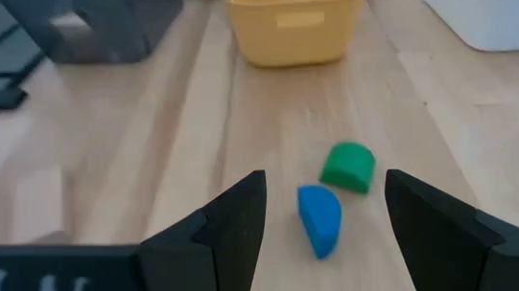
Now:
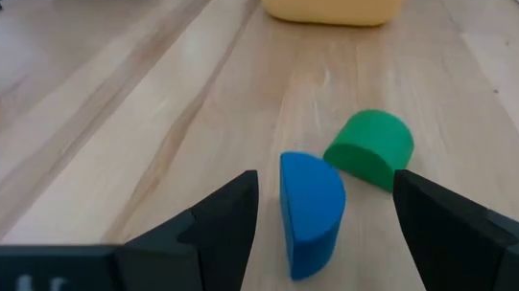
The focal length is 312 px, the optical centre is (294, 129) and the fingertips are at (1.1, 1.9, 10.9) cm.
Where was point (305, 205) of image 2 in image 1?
[319, 218]
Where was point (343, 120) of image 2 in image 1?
[327, 149]
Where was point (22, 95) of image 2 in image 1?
[92, 172]
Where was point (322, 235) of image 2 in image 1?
[333, 233]
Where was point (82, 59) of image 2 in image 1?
[119, 132]
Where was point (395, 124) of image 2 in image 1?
[363, 152]
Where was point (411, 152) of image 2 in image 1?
[374, 169]
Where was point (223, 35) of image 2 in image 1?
[220, 91]
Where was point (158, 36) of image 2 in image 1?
[169, 102]
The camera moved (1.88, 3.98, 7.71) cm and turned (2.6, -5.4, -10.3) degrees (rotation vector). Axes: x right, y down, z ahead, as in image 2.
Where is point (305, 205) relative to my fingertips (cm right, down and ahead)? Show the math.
In image 1: (319, 218)
Lens distortion: small
Without the rotation = (319, 218) rotated by (-2.6, 5.4, 10.3) degrees = (331, 240)
Shift in y = 240 - 205 = 35 px
Pixels from centre = 240 - 129 = 111 px
Depth = (focal length * move down - pixels from centre * move ahead) / shift = (312 * 3.98 - 111 * 7.71) / 35 = (1241.76 - 855.81) / 35 = 385.95 / 35 = 11.0 cm
Right of the camera = (x - centre x) * depth / focal length = (305 - 294) * 11.0 / 312 = 0.4 cm
Down from the camera = (y - centre y) * depth / focal length = (205 - 129) * 11.0 / 312 = 2.7 cm
Offset = (right, down, depth) - fingertips = (0.4, 2.7, 11.0) - (1.1, 1.9, 10.9) = (-0.7, 0.8, 0.1) cm
Between the fingers? yes
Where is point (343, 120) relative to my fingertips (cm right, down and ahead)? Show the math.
In image 1: (327, 149)
Lens distortion: small
Without the rotation = (327, 149) rotated by (-2.6, 5.4, 10.3) degrees = (352, 172)
Shift in y = 172 - 120 = 52 px
Pixels from centre = 172 - 129 = 43 px
Depth = (focal length * move down - pixels from centre * move ahead) / shift = (312 * 3.98 - 43 * 7.71) / 52 = (1241.76 - 331.53) / 52 = 910.23 / 52 = 17.5 cm
Right of the camera = (x - centre x) * depth / focal length = (343 - 294) * 17.5 / 312 = 2.7 cm
Down from the camera = (y - centre y) * depth / focal length = (120 - 129) * 17.5 / 312 = -0.5 cm
Offset = (right, down, depth) - fingertips = (2.7, -0.5, 17.5) - (1.1, 1.9, 10.9) = (1.6, -2.4, 6.6) cm
Between the fingers? no
